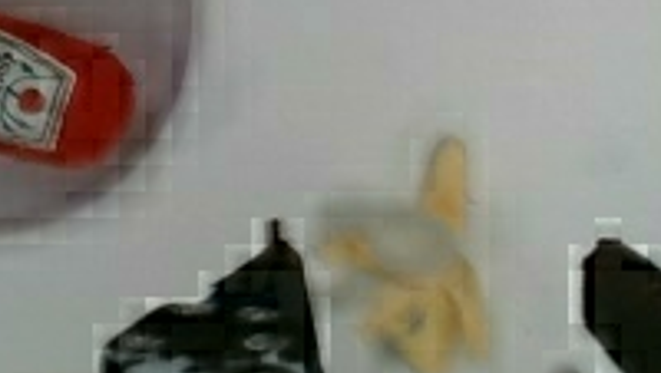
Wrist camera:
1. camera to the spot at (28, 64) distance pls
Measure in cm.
48.7cm, roughly.
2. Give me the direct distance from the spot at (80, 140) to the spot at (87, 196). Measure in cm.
Roughly 6.5cm in a straight line.
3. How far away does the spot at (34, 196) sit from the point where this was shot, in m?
Close to 0.541m.
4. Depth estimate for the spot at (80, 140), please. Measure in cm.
Depth: 49.5cm.
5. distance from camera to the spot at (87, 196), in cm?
Maybe 55.3cm.
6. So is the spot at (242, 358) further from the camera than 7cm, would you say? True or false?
True.
